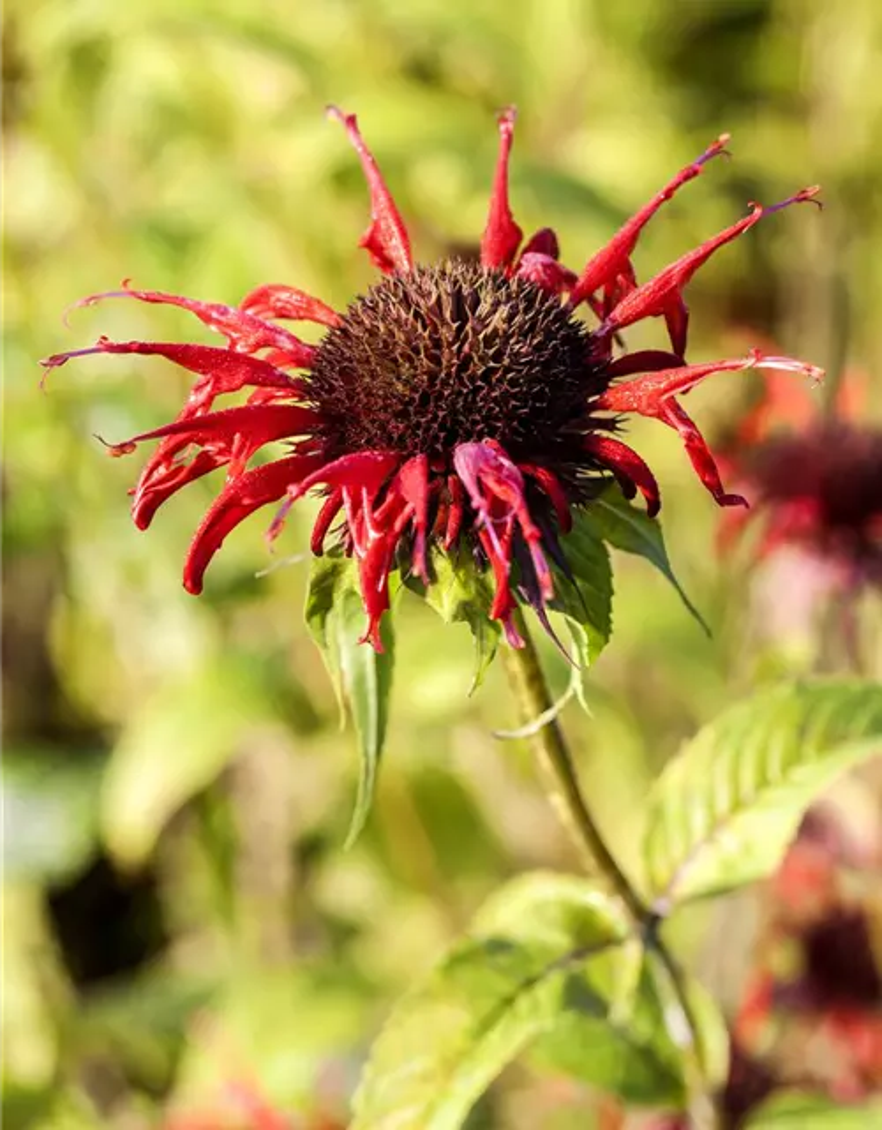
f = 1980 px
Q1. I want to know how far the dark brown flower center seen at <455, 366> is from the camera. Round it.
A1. ~16 centimeters.

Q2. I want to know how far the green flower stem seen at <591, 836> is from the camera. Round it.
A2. ~17 centimeters.

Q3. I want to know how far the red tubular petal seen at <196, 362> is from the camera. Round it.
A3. ~17 centimeters.

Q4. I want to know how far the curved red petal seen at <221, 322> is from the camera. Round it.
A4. ~18 centimeters.

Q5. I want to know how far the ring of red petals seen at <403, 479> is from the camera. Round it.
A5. ~16 centimeters.

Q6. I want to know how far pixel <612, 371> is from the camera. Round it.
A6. ~17 centimeters.

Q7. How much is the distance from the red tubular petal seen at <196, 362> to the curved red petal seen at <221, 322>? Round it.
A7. ~1 centimeter.

